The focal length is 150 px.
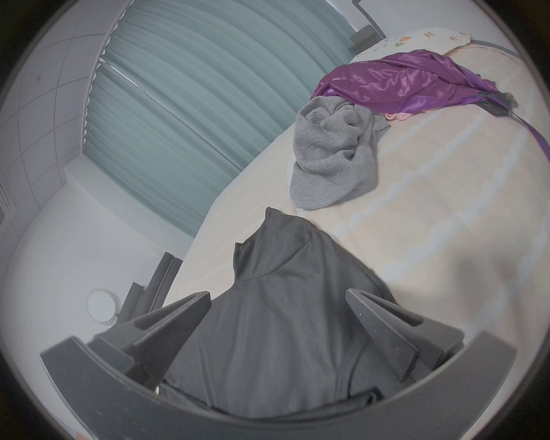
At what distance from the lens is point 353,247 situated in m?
0.153

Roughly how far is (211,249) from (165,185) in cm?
192.6

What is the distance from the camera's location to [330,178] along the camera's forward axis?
20.2cm

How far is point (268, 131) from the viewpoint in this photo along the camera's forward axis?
128.1 cm

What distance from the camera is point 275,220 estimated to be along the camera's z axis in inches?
11.22

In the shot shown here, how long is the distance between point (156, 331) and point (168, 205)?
263.0 cm

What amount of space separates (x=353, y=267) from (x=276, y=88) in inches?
57.94

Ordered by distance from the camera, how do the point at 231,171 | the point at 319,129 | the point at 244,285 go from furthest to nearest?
1. the point at 231,171
2. the point at 244,285
3. the point at 319,129

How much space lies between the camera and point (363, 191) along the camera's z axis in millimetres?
175

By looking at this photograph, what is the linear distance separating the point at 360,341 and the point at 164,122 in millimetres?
2067

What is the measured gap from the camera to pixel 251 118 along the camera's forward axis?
1206 millimetres

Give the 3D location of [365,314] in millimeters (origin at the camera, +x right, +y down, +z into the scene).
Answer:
(49, 51, 64)

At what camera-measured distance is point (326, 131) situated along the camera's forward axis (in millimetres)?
198

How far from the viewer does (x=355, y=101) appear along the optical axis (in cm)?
20.1

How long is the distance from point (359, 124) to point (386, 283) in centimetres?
24.1

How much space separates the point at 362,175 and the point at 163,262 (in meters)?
2.567

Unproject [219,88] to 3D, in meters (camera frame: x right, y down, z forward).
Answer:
(-0.499, -1.190, 1.018)

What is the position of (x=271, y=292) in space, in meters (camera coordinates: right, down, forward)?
(-0.004, 0.102, 0.196)

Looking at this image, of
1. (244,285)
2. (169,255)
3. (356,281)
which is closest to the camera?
(356,281)

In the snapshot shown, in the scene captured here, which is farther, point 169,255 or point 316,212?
point 169,255

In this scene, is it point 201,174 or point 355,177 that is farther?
point 201,174

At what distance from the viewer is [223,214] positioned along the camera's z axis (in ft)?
2.387

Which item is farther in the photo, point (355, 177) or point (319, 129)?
point (319, 129)
